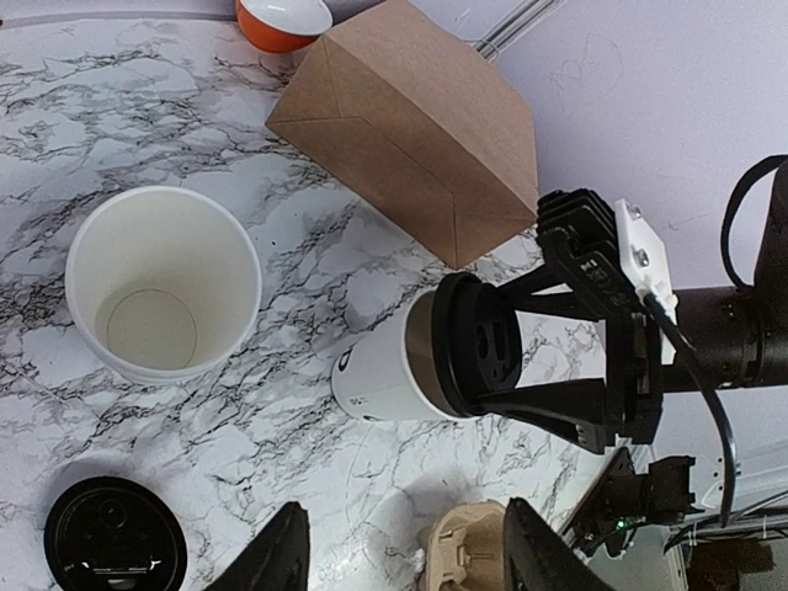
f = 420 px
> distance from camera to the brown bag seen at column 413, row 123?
334 millimeters
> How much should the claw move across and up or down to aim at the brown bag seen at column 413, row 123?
right by 8 millimeters, up by 88 millimeters
